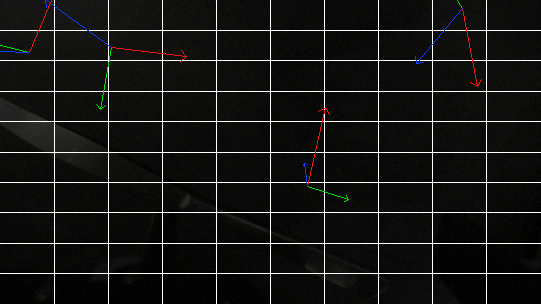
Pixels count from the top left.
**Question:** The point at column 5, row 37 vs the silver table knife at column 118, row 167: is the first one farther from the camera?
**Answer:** no

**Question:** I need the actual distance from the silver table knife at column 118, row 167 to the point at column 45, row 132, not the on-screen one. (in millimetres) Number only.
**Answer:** 36

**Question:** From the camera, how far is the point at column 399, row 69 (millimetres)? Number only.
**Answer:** 190

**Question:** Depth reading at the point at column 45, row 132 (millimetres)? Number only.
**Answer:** 209

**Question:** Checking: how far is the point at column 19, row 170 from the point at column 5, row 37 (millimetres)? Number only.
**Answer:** 68

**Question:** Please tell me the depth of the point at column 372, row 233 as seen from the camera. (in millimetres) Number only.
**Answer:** 236

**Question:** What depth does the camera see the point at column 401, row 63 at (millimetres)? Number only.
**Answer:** 188

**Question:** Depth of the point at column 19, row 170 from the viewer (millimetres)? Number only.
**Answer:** 221

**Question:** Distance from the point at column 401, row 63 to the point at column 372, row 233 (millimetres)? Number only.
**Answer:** 88

